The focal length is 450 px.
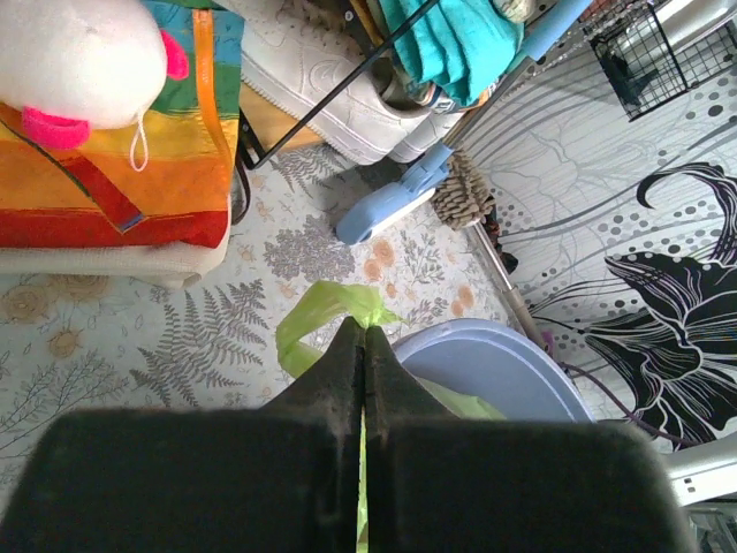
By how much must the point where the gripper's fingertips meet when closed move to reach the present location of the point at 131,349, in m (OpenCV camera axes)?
(-0.193, 0.039, 0.216)

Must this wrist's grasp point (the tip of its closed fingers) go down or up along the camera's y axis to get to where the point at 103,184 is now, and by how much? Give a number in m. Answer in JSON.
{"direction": "up", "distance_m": 0.091}

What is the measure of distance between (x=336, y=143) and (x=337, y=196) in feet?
0.238

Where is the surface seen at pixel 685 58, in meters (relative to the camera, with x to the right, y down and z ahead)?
(0.432, -0.307, 0.600)

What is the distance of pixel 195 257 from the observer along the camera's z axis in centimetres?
38.1

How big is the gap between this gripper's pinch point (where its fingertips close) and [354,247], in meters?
0.451

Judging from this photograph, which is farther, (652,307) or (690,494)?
(652,307)

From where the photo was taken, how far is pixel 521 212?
86.2cm

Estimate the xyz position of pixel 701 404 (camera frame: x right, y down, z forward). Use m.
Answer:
(0.597, 0.216, 0.789)

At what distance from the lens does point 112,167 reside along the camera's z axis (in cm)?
35.0

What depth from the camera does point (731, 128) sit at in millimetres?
634

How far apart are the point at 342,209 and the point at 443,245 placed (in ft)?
0.716

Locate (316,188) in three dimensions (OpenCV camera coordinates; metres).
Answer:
(-0.068, -0.124, 0.581)

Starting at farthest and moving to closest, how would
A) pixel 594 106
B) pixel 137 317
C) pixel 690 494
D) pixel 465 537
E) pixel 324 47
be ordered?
pixel 594 106, pixel 690 494, pixel 324 47, pixel 137 317, pixel 465 537

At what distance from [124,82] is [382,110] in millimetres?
284

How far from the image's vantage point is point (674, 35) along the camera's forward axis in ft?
1.697

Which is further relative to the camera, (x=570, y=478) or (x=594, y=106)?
(x=594, y=106)

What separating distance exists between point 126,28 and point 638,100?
0.591m

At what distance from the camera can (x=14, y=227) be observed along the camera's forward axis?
0.297 metres

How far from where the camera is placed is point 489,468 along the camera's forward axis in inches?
1.27

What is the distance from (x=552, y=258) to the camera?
85.7cm

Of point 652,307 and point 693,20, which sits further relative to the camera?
point 652,307

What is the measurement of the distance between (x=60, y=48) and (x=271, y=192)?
0.257 metres

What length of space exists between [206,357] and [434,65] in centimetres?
32.9

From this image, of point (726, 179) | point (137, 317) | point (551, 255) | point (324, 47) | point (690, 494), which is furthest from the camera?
point (551, 255)

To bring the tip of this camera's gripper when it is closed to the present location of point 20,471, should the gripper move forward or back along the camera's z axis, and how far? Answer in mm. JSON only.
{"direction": "forward", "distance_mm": 145}

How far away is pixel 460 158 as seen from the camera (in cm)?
74.3
